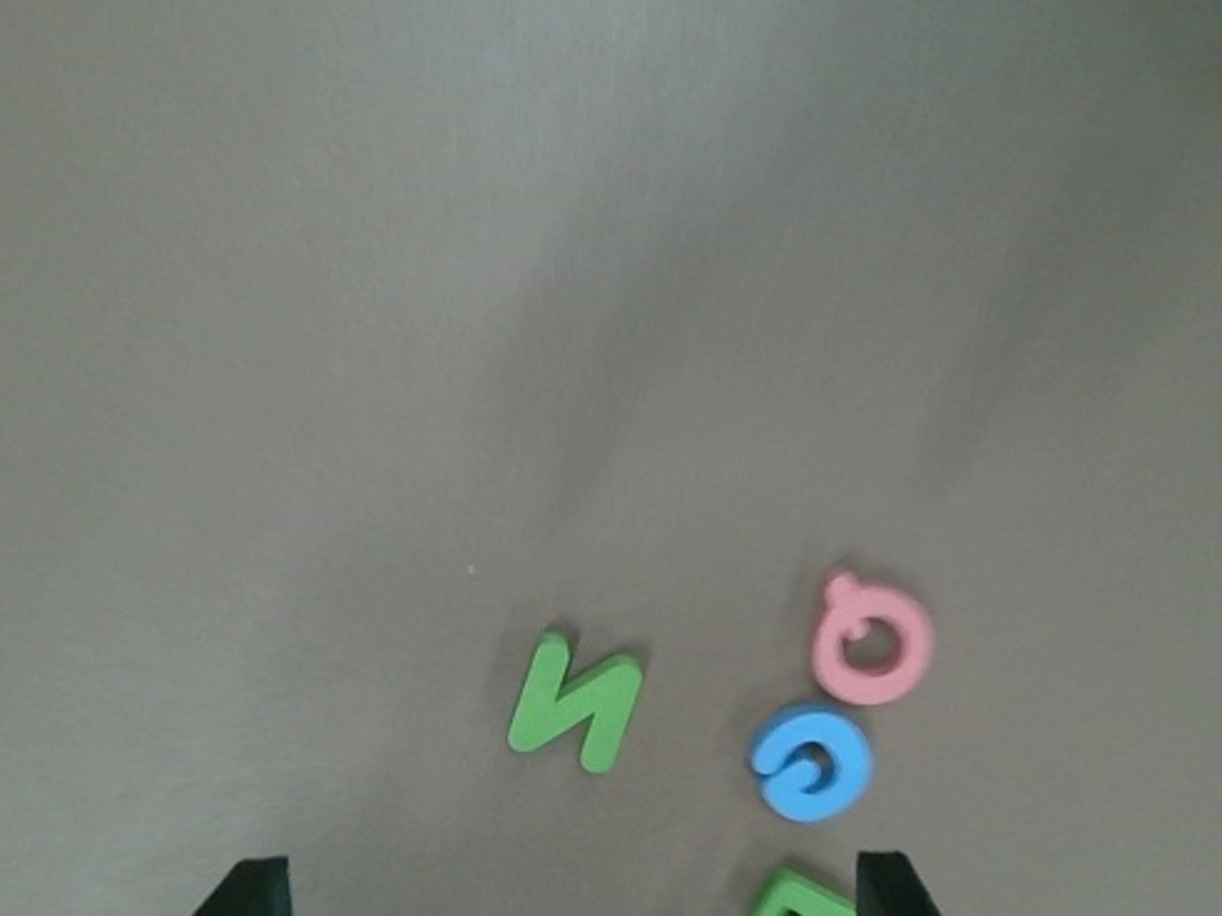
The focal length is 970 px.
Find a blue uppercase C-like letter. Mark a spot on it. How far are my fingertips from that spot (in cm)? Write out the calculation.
Where the fingertips would meet: at (574, 872), depth ≈ 16.4 cm
Blue uppercase C-like letter: at (807, 790), depth ≈ 26.9 cm
Ahead = object depth − fingertip depth = 26.9 − 16.4 = 10.5 cm
Right of the fingertips ≈ 5.8 cm
Down from the fingertips ≈ 1.5 cm
Straight-line distance = √(ahead² + right² + down²) = √(10.5² + 5.8² + 1.5²) = 12.1 cm
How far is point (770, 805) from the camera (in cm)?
27.5
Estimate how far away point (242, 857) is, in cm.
26.4
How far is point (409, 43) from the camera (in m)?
0.233
